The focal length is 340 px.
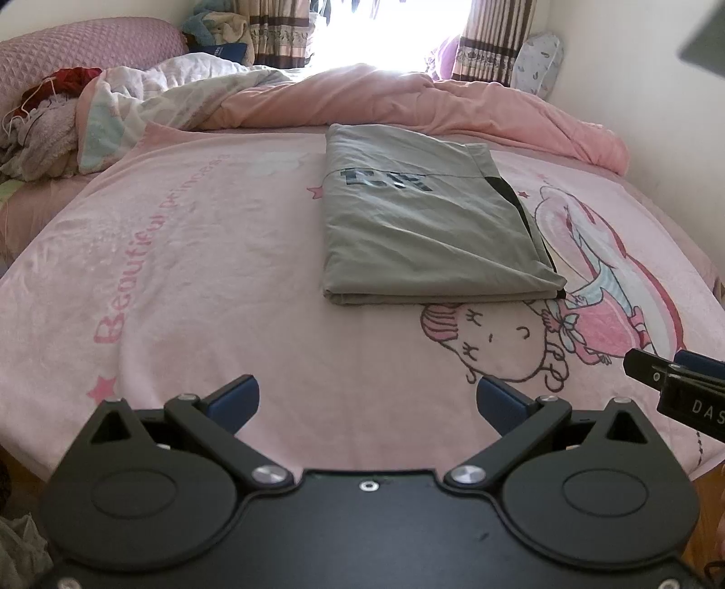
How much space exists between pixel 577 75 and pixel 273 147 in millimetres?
2259

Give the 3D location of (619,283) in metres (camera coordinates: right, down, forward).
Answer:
(0.382, -0.019, 0.410)

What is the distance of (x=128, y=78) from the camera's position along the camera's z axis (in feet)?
2.111

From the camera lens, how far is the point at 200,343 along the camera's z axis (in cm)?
26.2

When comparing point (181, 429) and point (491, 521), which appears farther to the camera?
point (181, 429)

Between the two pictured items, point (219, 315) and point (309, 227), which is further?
point (309, 227)

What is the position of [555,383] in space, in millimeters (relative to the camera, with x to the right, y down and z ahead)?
(179, 85, 282)

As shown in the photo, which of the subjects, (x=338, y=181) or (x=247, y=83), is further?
(x=247, y=83)

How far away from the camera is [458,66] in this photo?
2.077 m

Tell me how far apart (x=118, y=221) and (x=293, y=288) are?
30.6cm

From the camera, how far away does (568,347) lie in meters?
0.315

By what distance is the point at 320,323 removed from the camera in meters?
0.300

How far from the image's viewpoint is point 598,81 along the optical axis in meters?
1.408

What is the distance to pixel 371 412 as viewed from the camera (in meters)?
0.244

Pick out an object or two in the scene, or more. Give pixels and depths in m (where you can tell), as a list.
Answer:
- pink pillow [82, 50]
- pink cartoon blanket [204, 272]: 0.325 m
- grey garment [422, 227]: 0.357 m
- rumpled pink duvet [408, 100]: 0.811 m

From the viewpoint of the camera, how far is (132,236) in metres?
0.350

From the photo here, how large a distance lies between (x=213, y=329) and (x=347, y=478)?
256mm

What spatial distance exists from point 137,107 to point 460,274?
0.874 m
